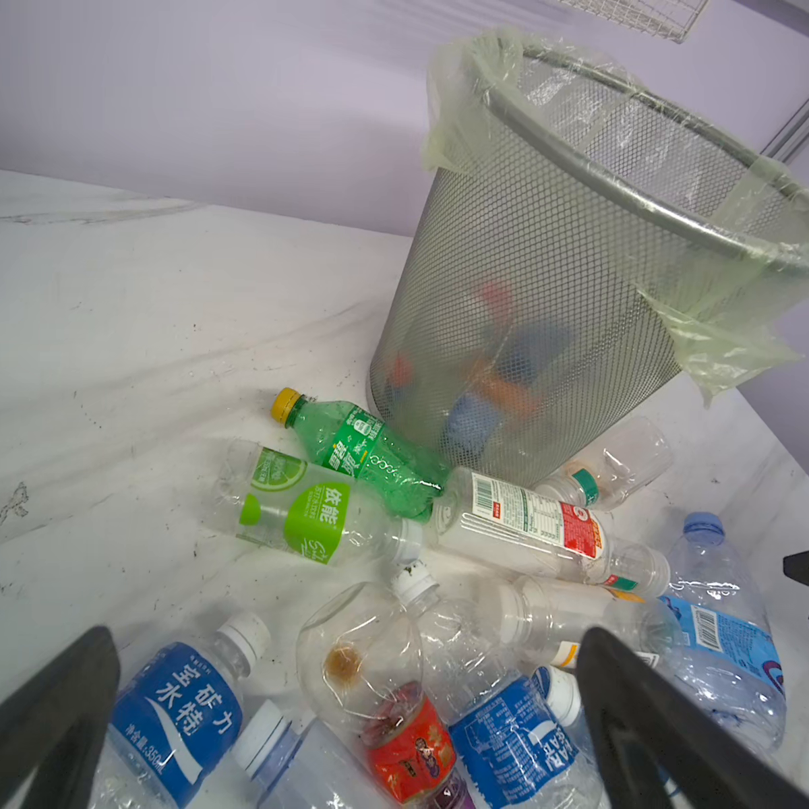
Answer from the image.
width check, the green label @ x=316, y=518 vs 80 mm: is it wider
No
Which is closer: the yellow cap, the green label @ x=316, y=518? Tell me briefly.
Going with the green label.
